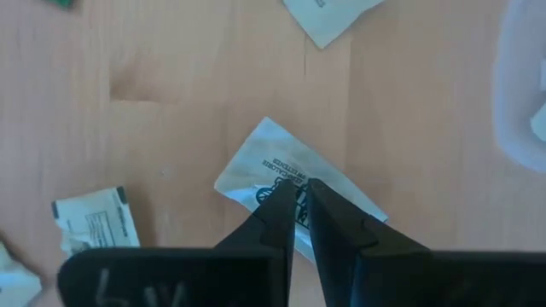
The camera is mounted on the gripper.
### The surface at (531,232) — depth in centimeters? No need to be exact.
11

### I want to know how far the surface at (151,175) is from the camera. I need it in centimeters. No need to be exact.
10

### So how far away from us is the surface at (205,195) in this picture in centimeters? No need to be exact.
10

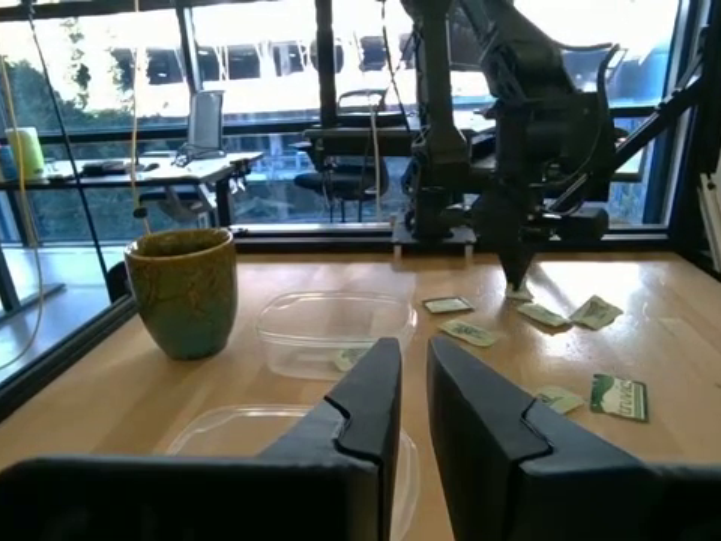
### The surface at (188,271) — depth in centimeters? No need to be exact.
43

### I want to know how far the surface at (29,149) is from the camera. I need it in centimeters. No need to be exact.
204

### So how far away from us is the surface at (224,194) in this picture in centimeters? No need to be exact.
244

